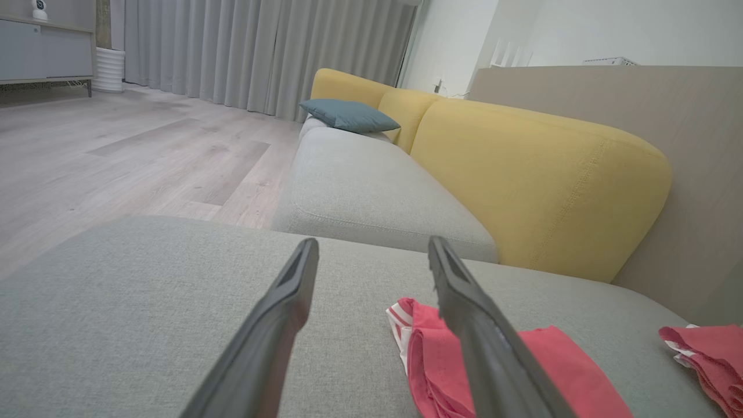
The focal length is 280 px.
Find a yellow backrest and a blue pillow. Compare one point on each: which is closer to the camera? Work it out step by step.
Yellow backrest: at (558, 179), depth ≈ 64.9 cm
Blue pillow: at (344, 115), depth ≈ 162.0 cm
Depths: 64.9 < 162.0
Closer: yellow backrest
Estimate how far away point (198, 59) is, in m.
3.10
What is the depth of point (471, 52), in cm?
178.7
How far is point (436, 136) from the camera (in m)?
1.34
